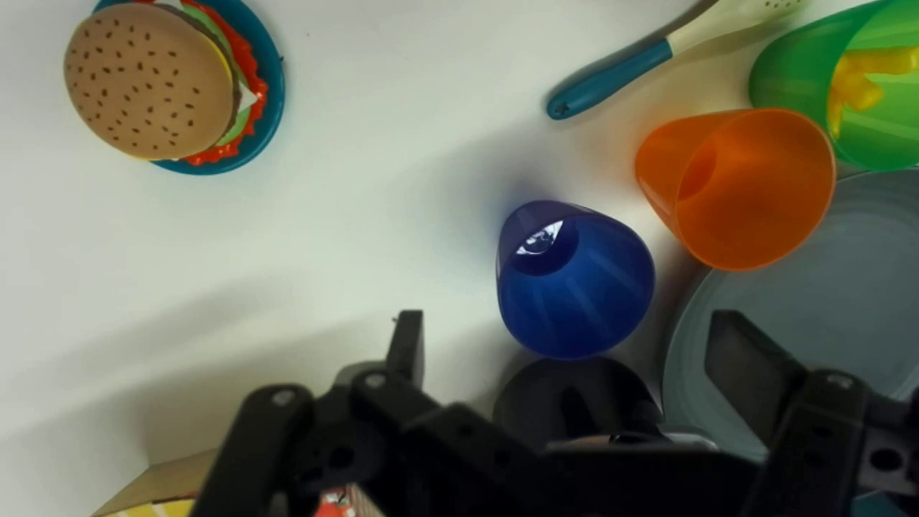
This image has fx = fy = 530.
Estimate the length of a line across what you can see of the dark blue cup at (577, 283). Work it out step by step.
Physical size ≈ 8.0 cm
Edge pixels: (495, 270), (653, 295)
Size in the image = √((653 - 495)² + (295 - 270)²) = 160 px
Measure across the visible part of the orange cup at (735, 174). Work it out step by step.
Physical size ≈ 8.0 cm
Edge pixels: (727, 111), (749, 270)
Size in the image = √((749 - 727)² + (270 - 111)²) = 161 px
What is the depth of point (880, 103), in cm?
27.7
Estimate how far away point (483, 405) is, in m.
0.375
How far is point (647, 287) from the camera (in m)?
0.263
